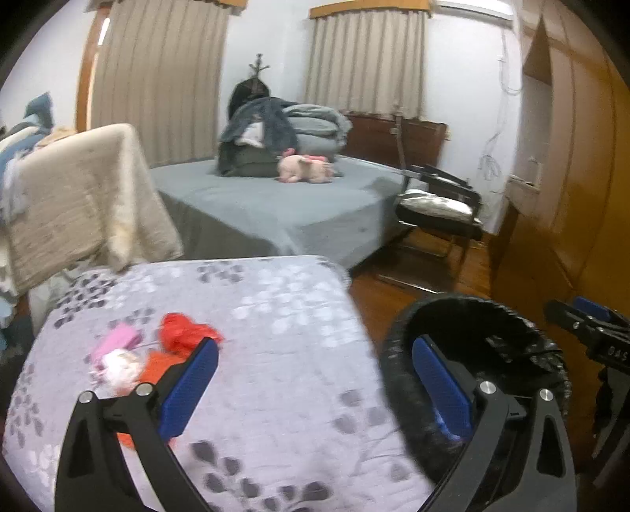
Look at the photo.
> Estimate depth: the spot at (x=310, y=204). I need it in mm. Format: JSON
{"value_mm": 905}
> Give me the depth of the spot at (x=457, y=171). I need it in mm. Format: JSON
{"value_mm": 1921}
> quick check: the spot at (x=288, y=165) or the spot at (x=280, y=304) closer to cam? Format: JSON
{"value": "spot at (x=280, y=304)"}
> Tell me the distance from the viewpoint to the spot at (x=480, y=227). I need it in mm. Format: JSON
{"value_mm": 969}
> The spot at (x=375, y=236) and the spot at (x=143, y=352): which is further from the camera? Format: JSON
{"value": "spot at (x=375, y=236)"}
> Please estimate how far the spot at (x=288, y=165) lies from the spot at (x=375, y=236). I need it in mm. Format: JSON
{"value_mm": 602}
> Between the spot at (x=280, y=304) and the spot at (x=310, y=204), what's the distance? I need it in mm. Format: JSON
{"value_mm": 623}
